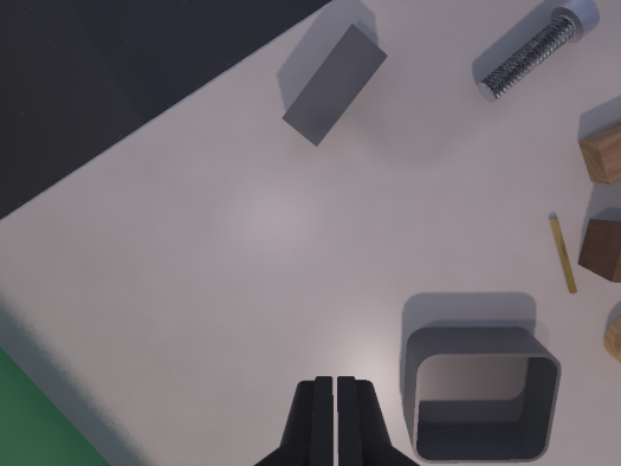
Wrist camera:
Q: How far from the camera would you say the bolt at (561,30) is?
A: 26.2 cm
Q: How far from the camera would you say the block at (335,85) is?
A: 26.7 cm
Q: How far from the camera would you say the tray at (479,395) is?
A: 37.1 cm
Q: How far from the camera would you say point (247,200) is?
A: 33.2 cm
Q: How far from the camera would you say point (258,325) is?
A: 36.5 cm
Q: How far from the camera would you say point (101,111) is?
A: 95.9 cm
